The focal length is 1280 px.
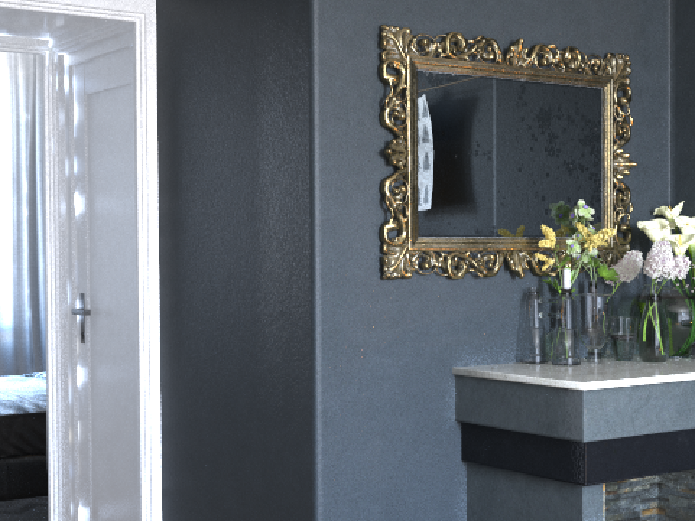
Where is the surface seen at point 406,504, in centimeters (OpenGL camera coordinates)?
(18, -76, -397)

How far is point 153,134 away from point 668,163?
6.12 ft

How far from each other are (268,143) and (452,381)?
95 centimetres

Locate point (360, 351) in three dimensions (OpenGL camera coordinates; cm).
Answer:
(4, -28, -388)

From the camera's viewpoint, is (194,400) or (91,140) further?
(91,140)

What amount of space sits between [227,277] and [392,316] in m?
0.63

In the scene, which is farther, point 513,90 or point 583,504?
point 513,90

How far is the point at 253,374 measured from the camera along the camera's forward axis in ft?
13.5

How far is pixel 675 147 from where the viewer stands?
15.0 feet

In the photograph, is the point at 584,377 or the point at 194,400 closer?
the point at 584,377

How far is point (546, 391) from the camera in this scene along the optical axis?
369cm

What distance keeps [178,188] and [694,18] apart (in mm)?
1924

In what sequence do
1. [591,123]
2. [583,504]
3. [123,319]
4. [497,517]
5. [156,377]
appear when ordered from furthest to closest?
[123,319], [156,377], [591,123], [497,517], [583,504]

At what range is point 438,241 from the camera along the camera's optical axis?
400 cm

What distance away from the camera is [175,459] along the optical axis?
463 cm

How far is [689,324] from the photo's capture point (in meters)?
4.20

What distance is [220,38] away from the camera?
14.1ft

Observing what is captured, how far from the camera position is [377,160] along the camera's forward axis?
3.91 m

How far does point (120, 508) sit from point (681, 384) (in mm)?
2414

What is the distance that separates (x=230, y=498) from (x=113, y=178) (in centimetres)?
152

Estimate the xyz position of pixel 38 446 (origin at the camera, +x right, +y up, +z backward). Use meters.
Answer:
(-1.51, -0.91, -6.42)

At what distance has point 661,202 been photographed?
4.56 m

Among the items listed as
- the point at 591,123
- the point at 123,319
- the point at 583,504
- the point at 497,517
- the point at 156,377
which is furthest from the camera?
the point at 123,319
